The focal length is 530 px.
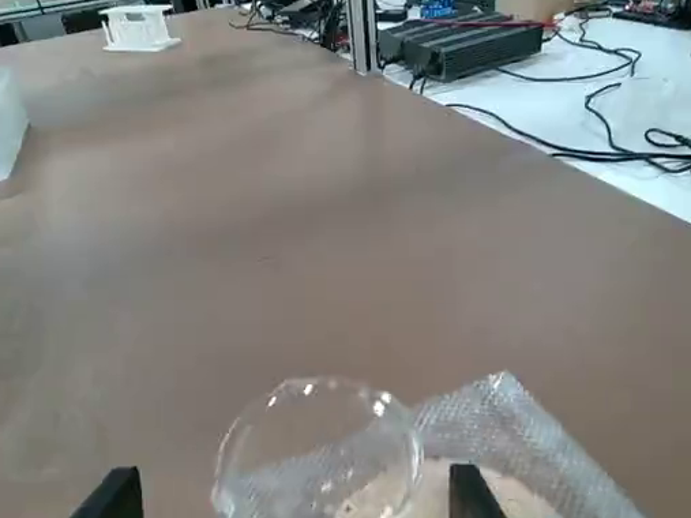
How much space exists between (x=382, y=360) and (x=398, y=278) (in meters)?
0.105

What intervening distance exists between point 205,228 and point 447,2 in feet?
3.636

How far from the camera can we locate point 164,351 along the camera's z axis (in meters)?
0.431

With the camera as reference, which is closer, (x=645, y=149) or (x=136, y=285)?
(x=136, y=285)

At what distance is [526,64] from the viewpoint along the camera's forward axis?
99.6 cm

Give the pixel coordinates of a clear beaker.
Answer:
[316, 480]

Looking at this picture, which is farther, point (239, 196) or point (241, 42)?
point (241, 42)

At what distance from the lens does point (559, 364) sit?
38.1cm

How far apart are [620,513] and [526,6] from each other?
3.653 feet

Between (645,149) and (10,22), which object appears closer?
(645,149)

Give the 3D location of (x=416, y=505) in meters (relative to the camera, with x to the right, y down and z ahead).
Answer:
(0.039, 0.135, 0.283)

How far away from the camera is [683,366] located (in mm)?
370

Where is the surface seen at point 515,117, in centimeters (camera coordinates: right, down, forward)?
(24.9, -20.6, 78.8)

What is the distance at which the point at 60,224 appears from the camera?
0.640 meters

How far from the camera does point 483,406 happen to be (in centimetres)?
35.0

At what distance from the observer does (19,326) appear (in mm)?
476

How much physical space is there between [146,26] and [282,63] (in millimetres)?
490

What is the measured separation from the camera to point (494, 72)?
0.979m
